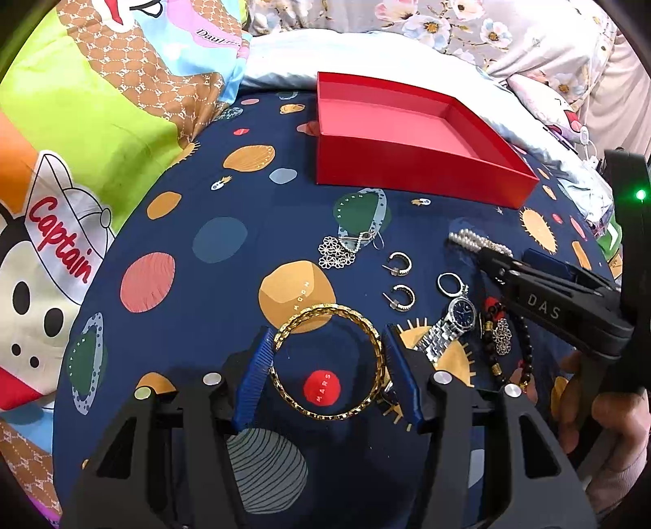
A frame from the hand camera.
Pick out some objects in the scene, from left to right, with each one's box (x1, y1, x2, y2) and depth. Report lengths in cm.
red box: [317, 72, 539, 208], 27.4 cm
silver wristwatch: [414, 273, 476, 365], 14.3 cm
black bead bracelet: [482, 302, 533, 393], 14.6 cm

